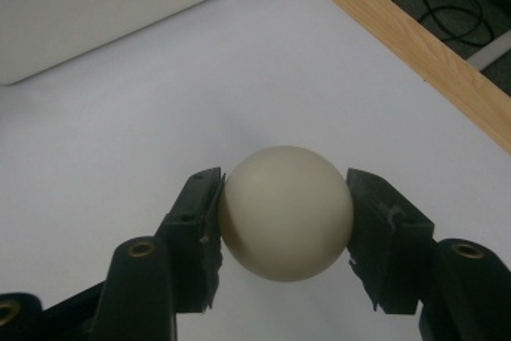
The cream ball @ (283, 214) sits 85 millimetres from the camera.
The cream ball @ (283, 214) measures 38 millimetres across.
